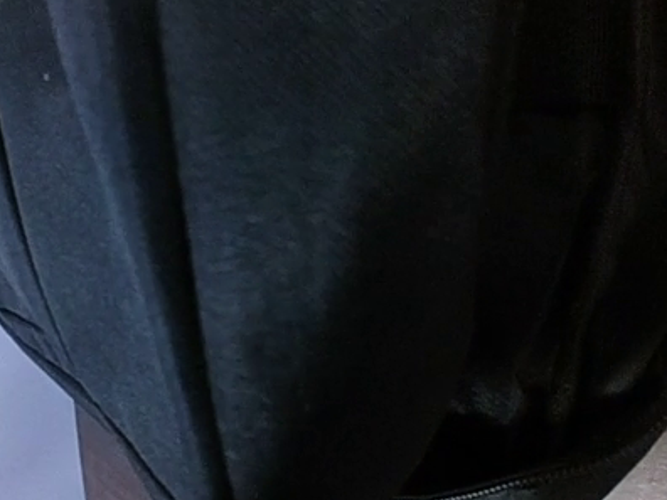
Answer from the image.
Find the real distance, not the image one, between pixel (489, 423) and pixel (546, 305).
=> approximately 1.3 inches
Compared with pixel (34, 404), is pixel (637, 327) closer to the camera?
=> yes
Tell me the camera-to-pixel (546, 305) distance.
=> approximately 5.2 inches
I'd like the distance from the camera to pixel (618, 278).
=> approximately 4.9 inches
